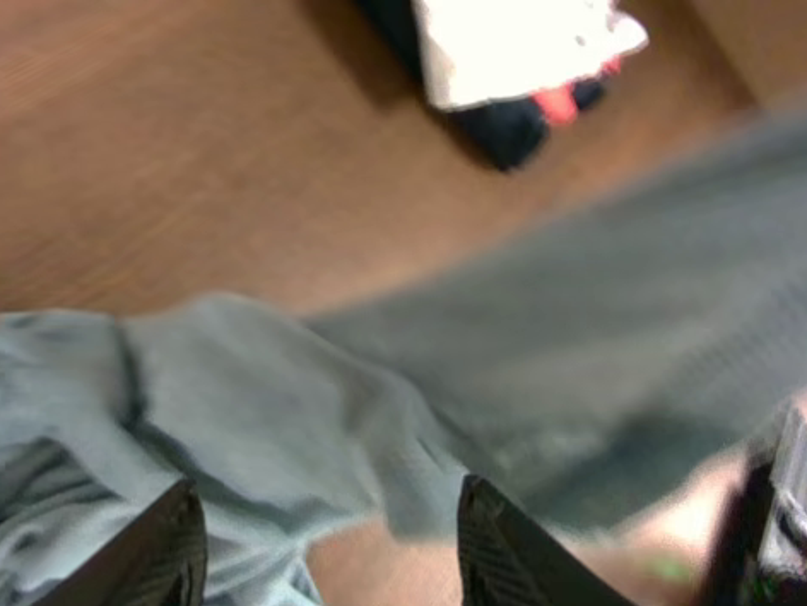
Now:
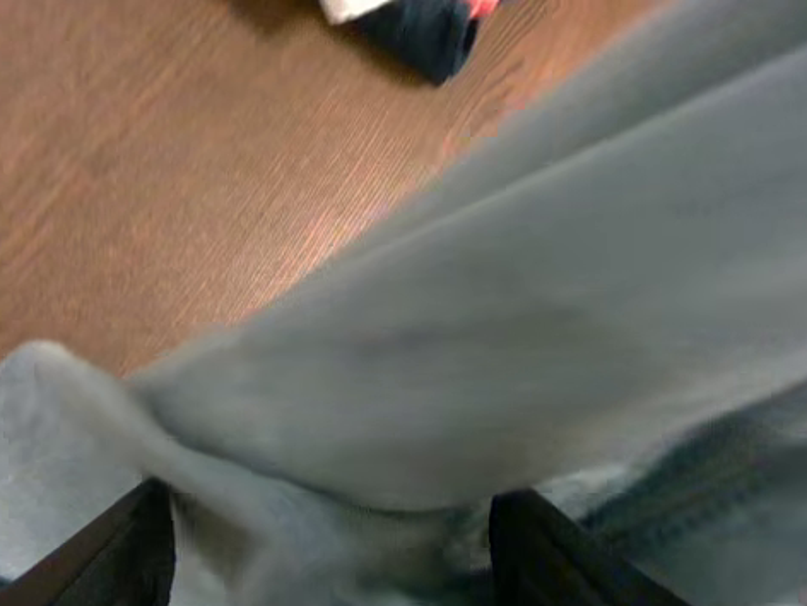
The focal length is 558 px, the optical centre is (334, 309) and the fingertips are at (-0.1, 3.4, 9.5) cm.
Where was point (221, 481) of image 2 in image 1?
[360, 363]
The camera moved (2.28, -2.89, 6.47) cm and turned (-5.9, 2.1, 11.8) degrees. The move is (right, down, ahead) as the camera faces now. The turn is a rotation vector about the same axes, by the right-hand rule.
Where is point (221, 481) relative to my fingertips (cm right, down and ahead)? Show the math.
In image 1: (360, 363)
Lens distortion: small
With the camera's turn undone = (360, 363) rotated by (5.9, -2.1, -11.8) degrees = (344, 301)
Parallax in y = 301 - 481 = -180 px
Pixels from centre = 301 - 309 = -8 px
Depth = (focal length * move down - pixels from centre * move ahead) / parallax = (558 * (-2.89) - (-8) * 6.47) / (-180) = (-1612.62 - (-51.76)) / (-180) = -1560.86 / (-180) = 8.7 cm
Right of the camera = (x - centre x) * depth / focal length = (221 - 334) * 8.7 / 558 = -1.8 cm
Down from the camera = (y - centre y) * depth / focal length = (481 - 309) * 8.7 / 558 = 2.7 cm
From the fingertips = (right, down, depth) - fingertips = (-1.8, 2.7, 8.7) - (-0.1, 3.4, 9.5) = (-1.7, -0.7, -0.8) cm
If I closed now, would that point be between the fingertips? yes
